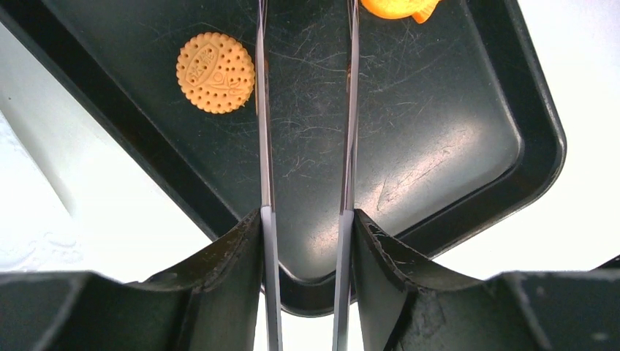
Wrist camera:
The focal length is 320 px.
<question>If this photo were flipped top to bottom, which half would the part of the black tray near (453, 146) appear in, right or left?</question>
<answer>right</answer>
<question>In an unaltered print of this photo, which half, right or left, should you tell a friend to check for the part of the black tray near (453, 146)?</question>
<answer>right</answer>
